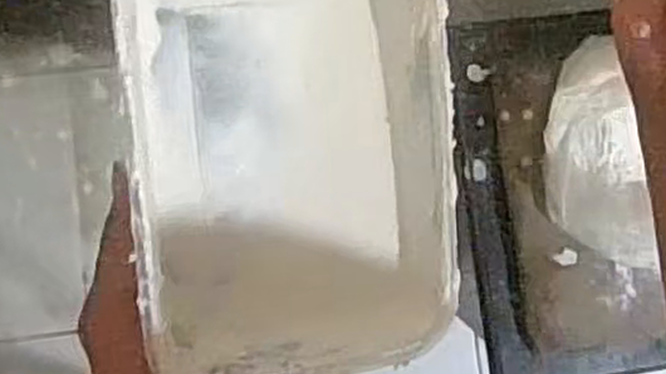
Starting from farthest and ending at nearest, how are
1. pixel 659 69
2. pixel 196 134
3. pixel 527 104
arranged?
pixel 527 104 > pixel 196 134 > pixel 659 69

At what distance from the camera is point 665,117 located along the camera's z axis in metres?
0.305

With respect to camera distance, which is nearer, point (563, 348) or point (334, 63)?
point (334, 63)

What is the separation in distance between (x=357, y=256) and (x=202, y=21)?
0.361 feet

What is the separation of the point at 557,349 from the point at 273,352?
0.381m

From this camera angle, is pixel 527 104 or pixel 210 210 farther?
pixel 527 104

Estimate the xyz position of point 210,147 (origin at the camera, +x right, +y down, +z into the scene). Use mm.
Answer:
(-47, -15, 343)

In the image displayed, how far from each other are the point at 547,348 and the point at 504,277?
0.205 ft

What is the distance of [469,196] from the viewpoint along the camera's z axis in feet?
2.241

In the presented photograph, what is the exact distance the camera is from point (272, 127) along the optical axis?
1.146ft

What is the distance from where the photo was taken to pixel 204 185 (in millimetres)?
343

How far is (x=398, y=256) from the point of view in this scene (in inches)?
13.97

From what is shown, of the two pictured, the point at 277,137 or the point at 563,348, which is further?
the point at 563,348

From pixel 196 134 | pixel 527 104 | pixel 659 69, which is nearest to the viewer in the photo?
pixel 659 69

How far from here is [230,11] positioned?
0.340 meters

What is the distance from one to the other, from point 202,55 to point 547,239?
0.389 m

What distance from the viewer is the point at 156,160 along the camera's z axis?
33.9 cm

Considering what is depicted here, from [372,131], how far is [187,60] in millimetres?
77

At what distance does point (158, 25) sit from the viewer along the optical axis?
1.095 ft

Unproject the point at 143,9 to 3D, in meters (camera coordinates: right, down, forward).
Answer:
(-0.070, -0.066, 0.332)

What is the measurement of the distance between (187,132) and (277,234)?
0.173 feet

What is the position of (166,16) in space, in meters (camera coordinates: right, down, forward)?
(-0.062, -0.064, 0.334)

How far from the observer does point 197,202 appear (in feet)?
1.124
